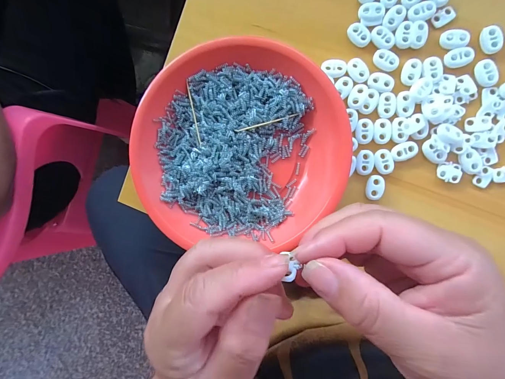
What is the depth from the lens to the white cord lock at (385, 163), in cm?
23.4
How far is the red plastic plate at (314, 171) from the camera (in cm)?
24.0
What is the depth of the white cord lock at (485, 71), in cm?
22.2
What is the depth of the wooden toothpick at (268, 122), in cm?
24.0
